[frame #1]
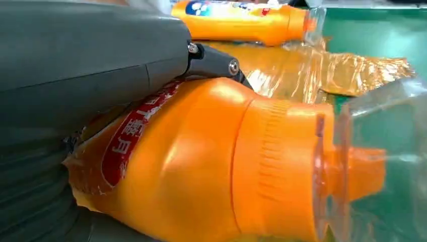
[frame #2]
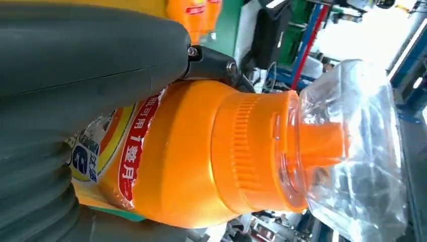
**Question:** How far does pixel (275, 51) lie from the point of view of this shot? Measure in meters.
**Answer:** 0.881 meters

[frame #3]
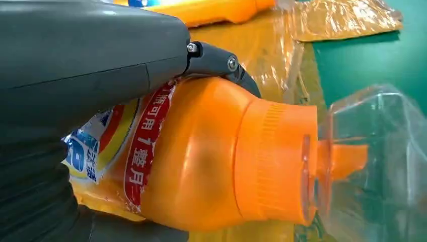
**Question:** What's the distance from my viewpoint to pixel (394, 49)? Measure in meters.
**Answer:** 0.210 meters

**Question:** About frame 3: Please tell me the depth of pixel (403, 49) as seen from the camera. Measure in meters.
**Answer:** 0.207 meters

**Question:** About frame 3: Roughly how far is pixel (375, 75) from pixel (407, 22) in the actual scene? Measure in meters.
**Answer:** 0.104 meters

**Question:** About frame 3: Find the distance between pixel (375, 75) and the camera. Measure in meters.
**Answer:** 0.192 meters

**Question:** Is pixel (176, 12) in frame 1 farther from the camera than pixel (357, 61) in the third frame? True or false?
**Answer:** true

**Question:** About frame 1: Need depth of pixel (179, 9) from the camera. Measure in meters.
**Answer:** 0.422 meters

